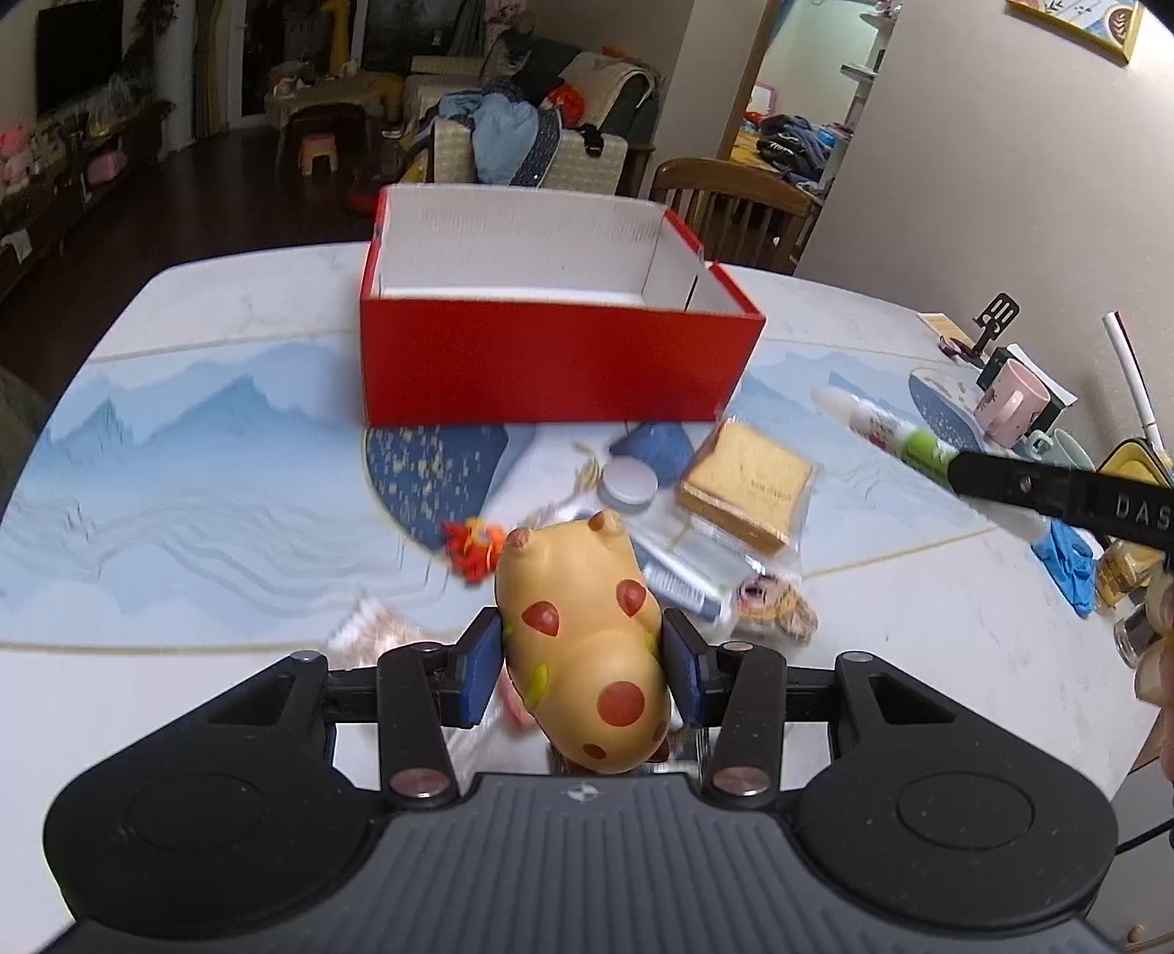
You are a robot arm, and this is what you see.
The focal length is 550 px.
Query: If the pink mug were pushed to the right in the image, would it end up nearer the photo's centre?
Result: No
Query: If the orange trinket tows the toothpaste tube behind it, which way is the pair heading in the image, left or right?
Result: Left
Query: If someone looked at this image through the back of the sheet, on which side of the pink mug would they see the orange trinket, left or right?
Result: Right
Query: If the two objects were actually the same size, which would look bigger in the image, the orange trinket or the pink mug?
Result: The orange trinket
